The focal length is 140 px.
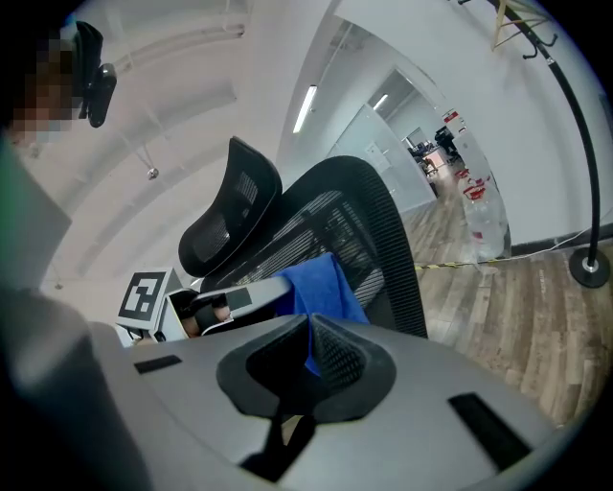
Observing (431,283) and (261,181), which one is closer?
(261,181)

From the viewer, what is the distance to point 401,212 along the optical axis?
9.851ft

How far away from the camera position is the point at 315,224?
0.205 metres

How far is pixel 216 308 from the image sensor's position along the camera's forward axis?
0.128 m

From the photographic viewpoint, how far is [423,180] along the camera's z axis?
89.30 inches

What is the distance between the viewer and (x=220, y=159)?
2940mm

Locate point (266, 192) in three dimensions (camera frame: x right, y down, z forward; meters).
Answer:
(-0.061, -0.073, 0.191)

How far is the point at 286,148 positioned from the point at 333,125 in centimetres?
176.9

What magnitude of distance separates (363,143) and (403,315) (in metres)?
3.589

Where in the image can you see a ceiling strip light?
[306,106]

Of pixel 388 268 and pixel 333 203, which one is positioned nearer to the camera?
pixel 388 268

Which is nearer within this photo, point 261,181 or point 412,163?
point 261,181

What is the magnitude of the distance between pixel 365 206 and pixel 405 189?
335.2 cm

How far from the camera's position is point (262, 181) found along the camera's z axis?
0.598ft

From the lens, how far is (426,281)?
1039 mm

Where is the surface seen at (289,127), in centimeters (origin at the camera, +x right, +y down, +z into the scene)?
(-26.9, -149.9, 154.8)

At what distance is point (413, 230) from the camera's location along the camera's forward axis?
1951 millimetres

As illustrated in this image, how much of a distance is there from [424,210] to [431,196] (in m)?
0.415
